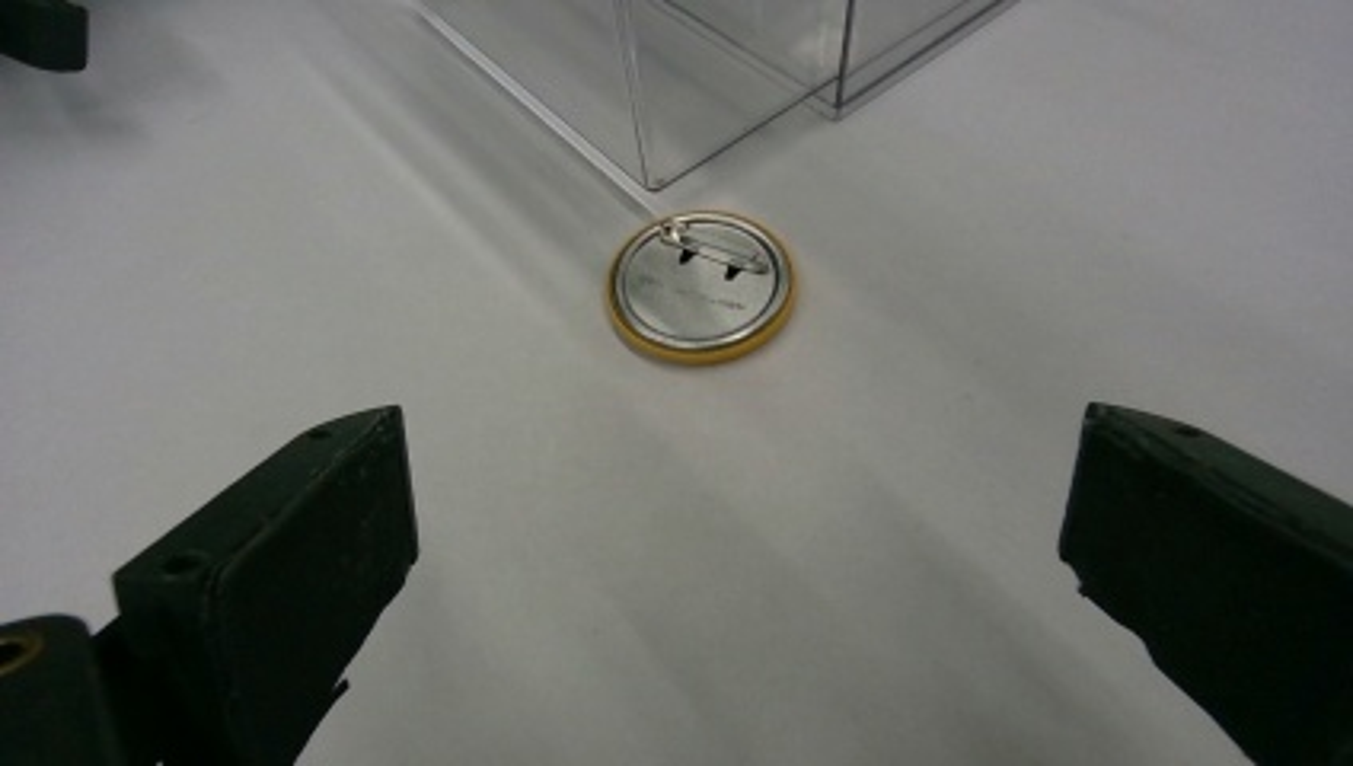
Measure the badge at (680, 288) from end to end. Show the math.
Actual span ≈ 4.3 cm
Opposite edges: (607, 288), (792, 288)
Span in pixels = 792 - 607 = 185 px
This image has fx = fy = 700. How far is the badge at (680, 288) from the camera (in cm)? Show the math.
Distance from the camera = focal length · actual span / span in pixels = 700 · 4.3 / 185 = 16.3 cm
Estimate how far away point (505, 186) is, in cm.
19.1
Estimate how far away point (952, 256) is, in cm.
16.3
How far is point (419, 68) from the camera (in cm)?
22.6
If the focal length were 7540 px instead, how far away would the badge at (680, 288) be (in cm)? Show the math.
Distance from the camera = focal length · actual span / span in pixels = 7540 · 4.3 / 185 = 175.3 cm
